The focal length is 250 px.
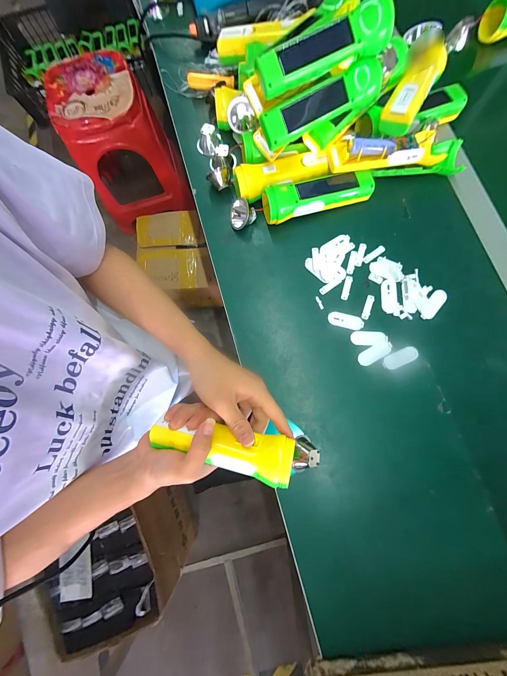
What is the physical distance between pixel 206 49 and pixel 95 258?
1.594 feet

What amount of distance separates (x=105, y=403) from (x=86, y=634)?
81.5 centimetres

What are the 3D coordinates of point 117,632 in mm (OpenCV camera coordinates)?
(-358, 773, 646)

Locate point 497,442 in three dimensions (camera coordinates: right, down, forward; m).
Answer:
(0.311, 0.134, 0.315)

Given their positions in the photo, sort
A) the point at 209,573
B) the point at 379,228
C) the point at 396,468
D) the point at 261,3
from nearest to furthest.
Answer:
1. the point at 396,468
2. the point at 379,228
3. the point at 261,3
4. the point at 209,573

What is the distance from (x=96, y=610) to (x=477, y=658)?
873mm

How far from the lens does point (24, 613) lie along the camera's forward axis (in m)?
1.05

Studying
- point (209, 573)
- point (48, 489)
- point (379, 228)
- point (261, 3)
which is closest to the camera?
point (48, 489)

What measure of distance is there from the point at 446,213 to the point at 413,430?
12.98 inches

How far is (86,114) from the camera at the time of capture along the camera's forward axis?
84.3 cm

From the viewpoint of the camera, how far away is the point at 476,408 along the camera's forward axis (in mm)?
328

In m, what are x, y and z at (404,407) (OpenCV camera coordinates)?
(0.205, 0.094, 0.333)

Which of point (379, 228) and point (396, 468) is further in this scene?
point (379, 228)

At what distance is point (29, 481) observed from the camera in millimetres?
240

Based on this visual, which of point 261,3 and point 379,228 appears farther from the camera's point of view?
point 261,3

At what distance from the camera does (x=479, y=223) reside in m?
0.40

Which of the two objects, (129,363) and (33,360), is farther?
(129,363)

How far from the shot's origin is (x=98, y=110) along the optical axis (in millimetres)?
822

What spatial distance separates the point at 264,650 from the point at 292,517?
120.8 centimetres

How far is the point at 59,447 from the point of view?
0.860 ft

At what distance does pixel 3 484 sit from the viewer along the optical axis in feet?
0.68

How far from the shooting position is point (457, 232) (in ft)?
1.22

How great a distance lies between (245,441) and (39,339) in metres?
0.21
